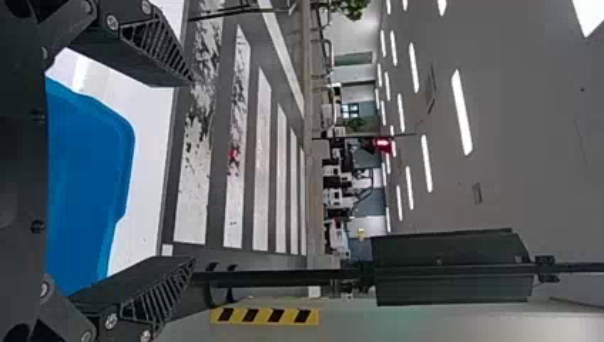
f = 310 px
Range to the point at (187, 197) in m? Reply in plain English. Its depth is about 2.04 metres.
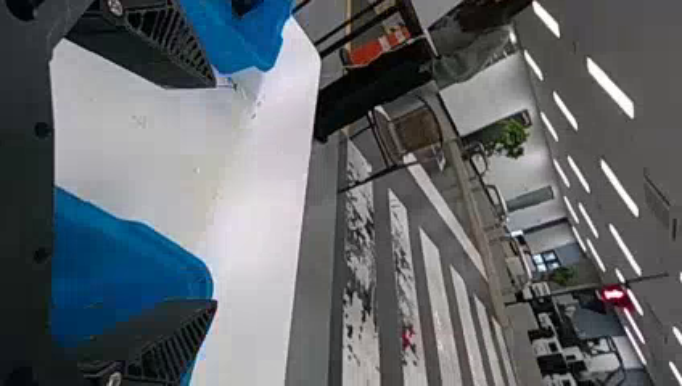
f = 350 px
Range to the point at (203, 127) in m? Reply in plain English. Its depth is about 0.44 metres.
